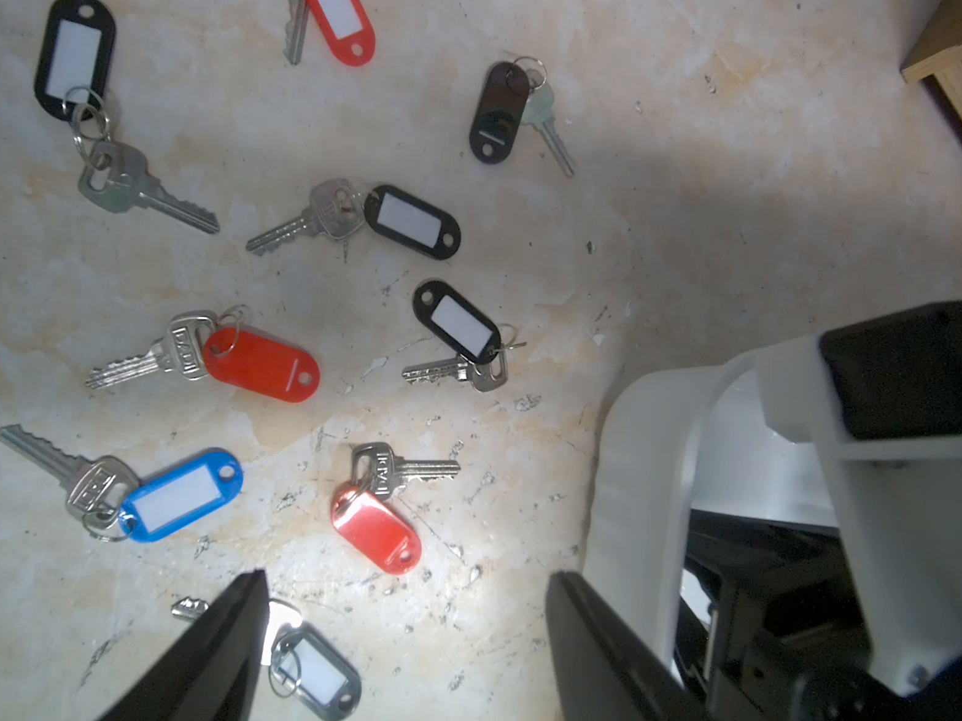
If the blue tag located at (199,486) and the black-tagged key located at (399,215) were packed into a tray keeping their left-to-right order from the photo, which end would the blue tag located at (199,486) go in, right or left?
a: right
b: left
b
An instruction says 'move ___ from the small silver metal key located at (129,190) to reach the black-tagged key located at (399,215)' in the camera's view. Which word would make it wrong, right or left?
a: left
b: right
a
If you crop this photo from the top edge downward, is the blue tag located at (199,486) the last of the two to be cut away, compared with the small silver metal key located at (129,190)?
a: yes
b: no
a
